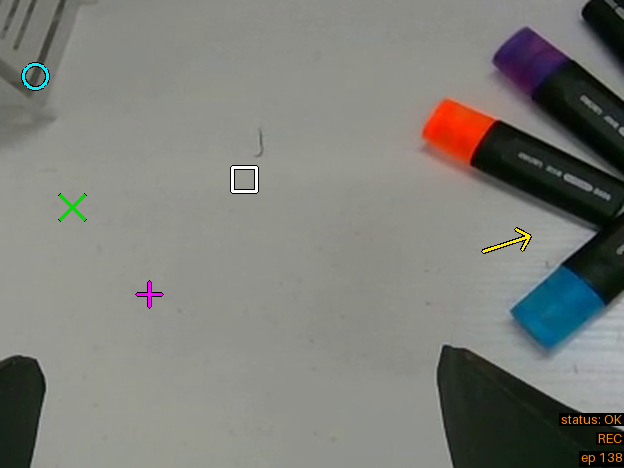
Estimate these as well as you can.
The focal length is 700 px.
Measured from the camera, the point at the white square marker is 426 millimetres away.
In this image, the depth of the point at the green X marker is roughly 468 millimetres.
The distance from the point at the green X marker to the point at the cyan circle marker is 110 millimetres.
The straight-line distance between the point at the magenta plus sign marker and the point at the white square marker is 91 millimetres.
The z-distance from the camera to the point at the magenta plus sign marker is 421 millimetres.
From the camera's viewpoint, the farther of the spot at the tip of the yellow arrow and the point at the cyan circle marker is the point at the cyan circle marker.
